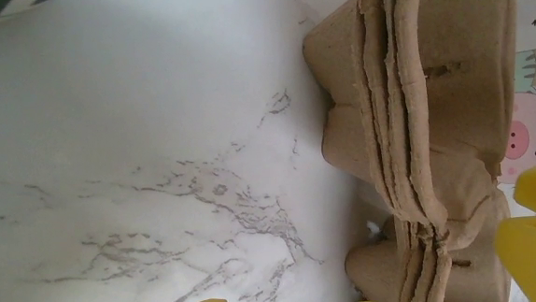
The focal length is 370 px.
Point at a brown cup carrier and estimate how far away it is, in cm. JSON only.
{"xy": [413, 59], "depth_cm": 10.4}
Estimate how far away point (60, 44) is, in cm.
9.0
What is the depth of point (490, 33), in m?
0.16
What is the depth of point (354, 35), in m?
0.11
